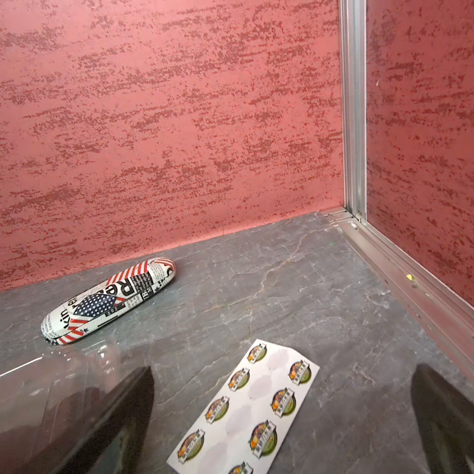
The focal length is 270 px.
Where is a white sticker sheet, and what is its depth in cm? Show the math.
Position in the image: (252, 410)
Edge pixels: (215, 394), (281, 444)
Apparent size = sqrt((281 - 215)**2 + (444 - 394)**2) = 83 px
Real size ~ 7.0 cm
Distance = focal length * real size / apparent size = 270 * 7.0 / 83 = 22.8 cm
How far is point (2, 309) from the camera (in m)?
0.406
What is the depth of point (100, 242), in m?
0.487
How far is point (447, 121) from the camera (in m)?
0.312
